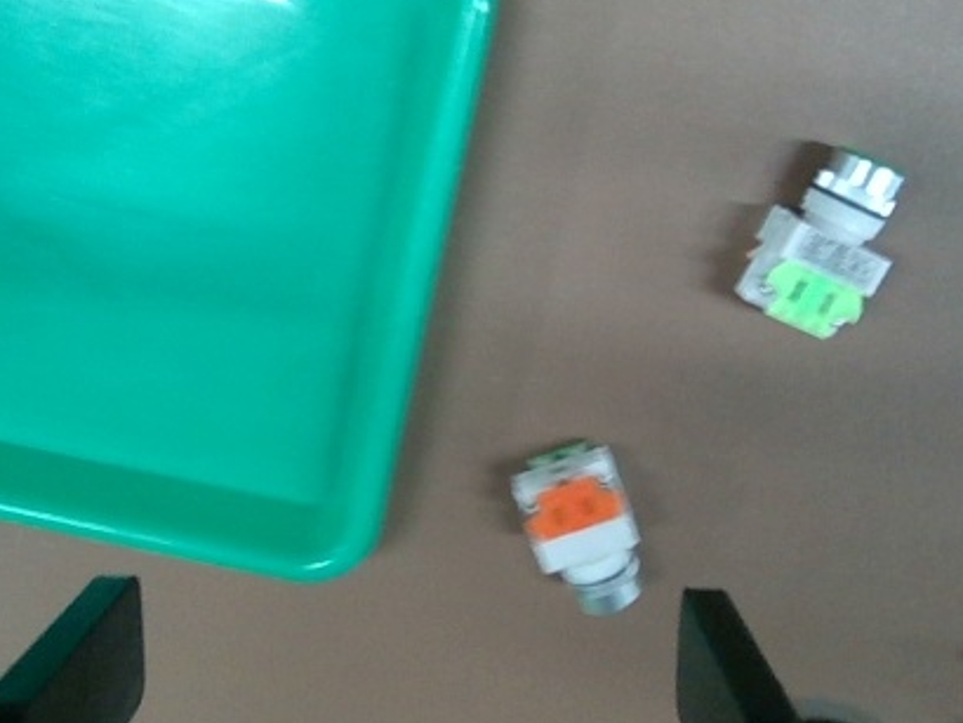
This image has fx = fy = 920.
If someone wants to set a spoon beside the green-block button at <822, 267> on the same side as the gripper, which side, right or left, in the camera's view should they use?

left

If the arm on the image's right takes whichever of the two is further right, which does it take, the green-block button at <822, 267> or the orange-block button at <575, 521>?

the green-block button

